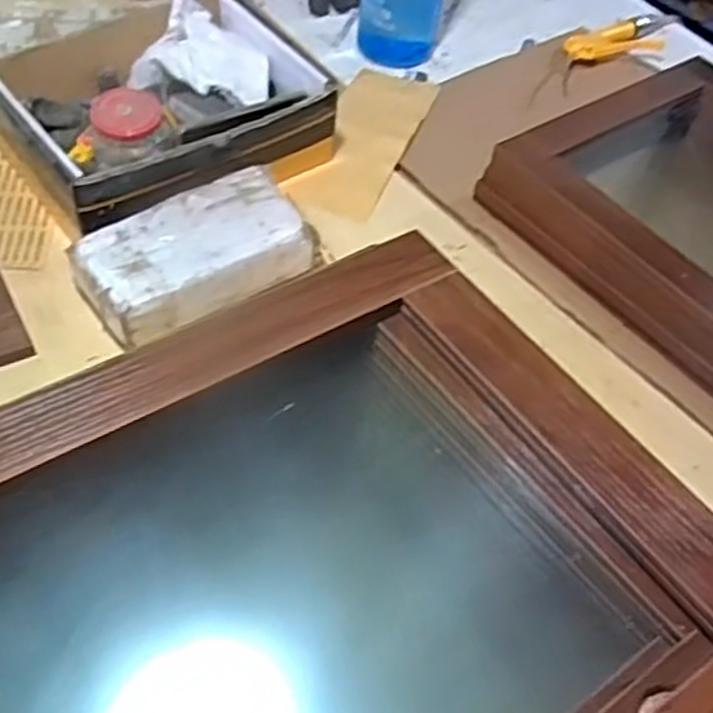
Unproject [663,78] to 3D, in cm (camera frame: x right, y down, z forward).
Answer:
(38.1, -34.2, 102.2)

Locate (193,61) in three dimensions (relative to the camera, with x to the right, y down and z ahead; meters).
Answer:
(-0.176, -0.311, 0.856)

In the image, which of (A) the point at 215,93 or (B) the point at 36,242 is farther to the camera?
(A) the point at 215,93

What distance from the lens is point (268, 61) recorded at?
87.7 centimetres

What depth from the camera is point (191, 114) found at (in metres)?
0.852

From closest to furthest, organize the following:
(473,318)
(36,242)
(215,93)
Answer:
(473,318)
(36,242)
(215,93)

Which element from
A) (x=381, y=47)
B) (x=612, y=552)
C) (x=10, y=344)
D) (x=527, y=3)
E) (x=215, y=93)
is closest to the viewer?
(x=612, y=552)

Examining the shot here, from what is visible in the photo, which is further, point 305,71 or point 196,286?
point 305,71

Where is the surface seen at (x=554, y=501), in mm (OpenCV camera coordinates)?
(107, 80, 417)

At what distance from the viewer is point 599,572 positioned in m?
0.401

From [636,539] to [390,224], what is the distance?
0.534 metres

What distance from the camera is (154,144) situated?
772mm

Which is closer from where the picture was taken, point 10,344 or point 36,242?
point 10,344

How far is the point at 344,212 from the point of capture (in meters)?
0.877

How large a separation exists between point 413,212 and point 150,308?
1.073 feet

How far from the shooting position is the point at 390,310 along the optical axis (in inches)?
18.94

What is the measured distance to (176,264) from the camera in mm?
699

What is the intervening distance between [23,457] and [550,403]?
0.923ft

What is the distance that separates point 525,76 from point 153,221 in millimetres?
609

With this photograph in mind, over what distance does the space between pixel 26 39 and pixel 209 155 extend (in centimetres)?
34.2

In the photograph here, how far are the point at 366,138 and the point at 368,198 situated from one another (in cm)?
10.6

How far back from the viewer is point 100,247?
702 mm

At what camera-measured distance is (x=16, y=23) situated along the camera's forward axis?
93.8 cm
